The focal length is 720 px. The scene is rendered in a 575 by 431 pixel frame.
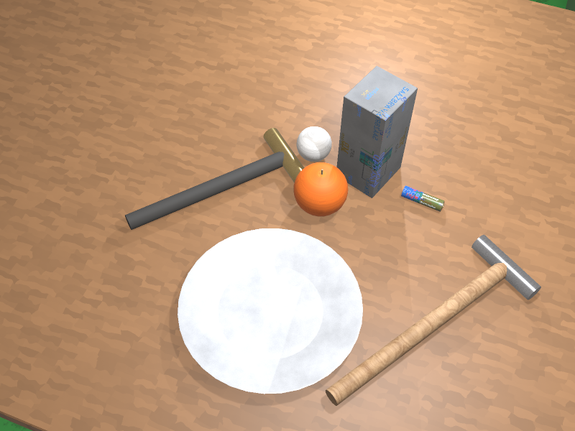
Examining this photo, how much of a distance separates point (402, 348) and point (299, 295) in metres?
0.164

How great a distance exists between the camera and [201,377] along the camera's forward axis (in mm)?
964

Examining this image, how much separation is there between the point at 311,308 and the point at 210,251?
16.9 centimetres

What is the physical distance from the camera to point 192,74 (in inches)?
50.70

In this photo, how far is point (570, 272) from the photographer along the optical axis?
41.71 inches

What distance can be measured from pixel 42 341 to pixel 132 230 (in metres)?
0.209

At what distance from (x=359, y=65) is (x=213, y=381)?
2.107ft

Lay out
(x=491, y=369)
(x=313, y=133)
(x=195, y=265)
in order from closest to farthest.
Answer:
1. (x=491, y=369)
2. (x=195, y=265)
3. (x=313, y=133)

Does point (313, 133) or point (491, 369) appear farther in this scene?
point (313, 133)

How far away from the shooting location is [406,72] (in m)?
1.293

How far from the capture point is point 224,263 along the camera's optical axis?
1.051 metres

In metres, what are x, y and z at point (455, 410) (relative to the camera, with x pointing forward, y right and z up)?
(0.940, 0.219, -0.254)

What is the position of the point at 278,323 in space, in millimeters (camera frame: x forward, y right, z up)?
(1005, -13, -151)

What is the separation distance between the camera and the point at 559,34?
135.3 centimetres

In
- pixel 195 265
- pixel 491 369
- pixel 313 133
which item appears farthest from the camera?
pixel 313 133

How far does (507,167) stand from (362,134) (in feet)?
0.934

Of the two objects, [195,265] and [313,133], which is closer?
[195,265]

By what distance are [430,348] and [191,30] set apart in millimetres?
745

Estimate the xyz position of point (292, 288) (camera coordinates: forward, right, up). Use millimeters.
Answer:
(1037, 7, -105)

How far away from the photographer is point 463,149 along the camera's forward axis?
1.193m

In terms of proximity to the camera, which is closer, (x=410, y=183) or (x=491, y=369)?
(x=491, y=369)

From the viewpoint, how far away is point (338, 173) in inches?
42.31

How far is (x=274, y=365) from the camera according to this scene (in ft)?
3.171
